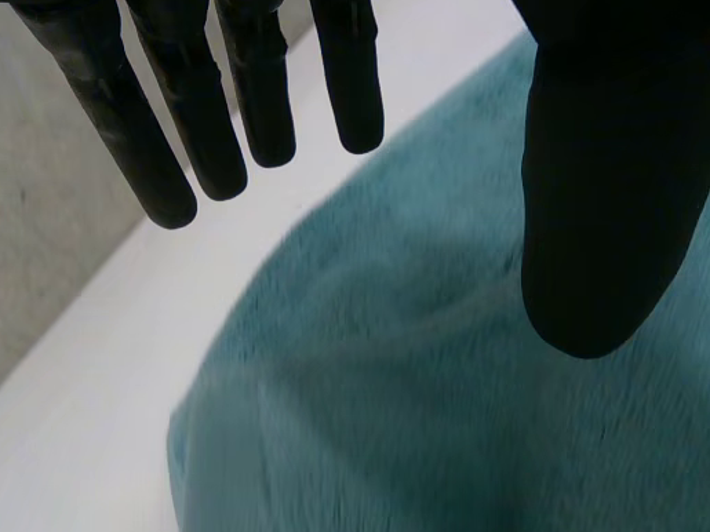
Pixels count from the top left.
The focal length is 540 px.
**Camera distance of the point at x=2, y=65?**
480 millimetres

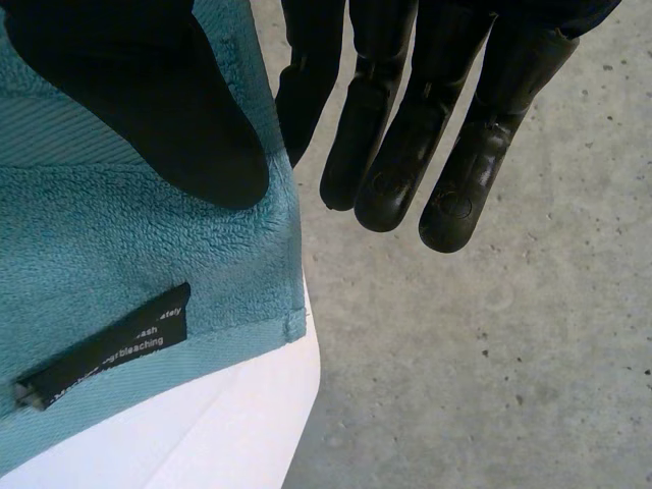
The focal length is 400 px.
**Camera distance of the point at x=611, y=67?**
414 millimetres

